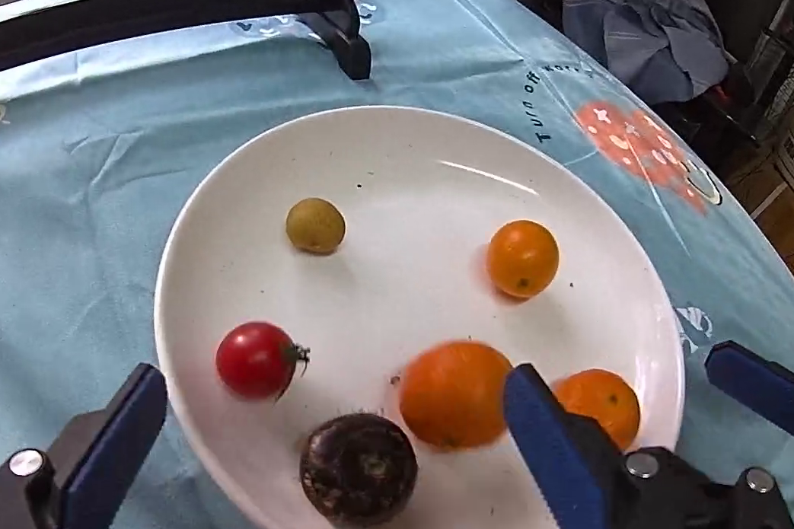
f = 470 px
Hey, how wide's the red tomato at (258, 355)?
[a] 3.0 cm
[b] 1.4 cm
a
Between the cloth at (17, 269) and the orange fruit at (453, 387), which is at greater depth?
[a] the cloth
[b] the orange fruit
a
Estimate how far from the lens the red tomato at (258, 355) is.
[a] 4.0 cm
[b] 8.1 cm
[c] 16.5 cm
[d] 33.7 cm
c
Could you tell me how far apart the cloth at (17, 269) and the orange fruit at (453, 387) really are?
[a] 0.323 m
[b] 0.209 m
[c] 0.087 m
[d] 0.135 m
b
